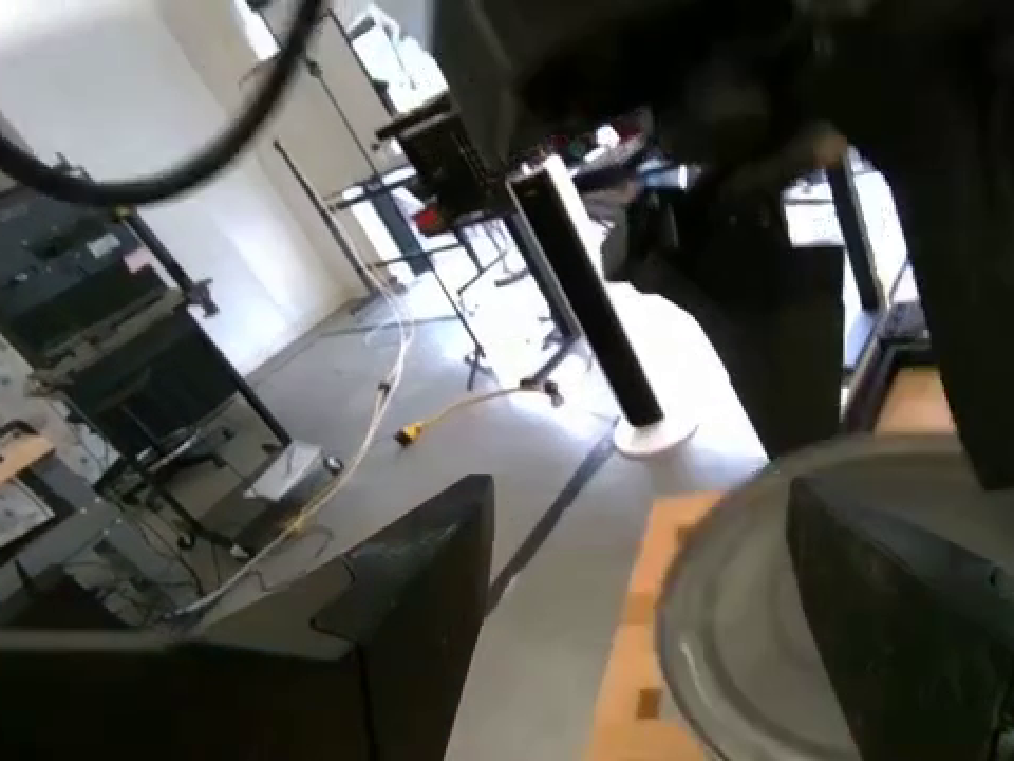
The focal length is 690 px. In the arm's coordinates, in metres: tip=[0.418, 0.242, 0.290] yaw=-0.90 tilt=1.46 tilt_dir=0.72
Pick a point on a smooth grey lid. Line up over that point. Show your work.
Smooth grey lid: at (748, 614)
Going straight down, the gripper lands at: (735, 677)
Error right in the picture ~ 0.006 m
Error up in the picture ~ 0.011 m
Picture right, in the arm's axes = (cos(yaw), sin(yaw)) = (cos(-0.90), sin(-0.90)) = (0.622, -0.783)
Picture up, in the arm's axes = (-sin(yaw), cos(yaw)) = (0.783, 0.622)
Move = error right * picture right + error up * picture up = 0.006 * (0.622, -0.783) + 0.011 * (0.783, 0.622) = (0.012, 0.002) m
Goal = tip + move = (0.418, 0.242) + (0.012, 0.002) = (0.430, 0.244) m
Distance to move = sqrt(0.012**2 + 0.002**2) = 0.012 m
Lined up before moving (within 0.02 m)? 0.012 < 0.02, so yes
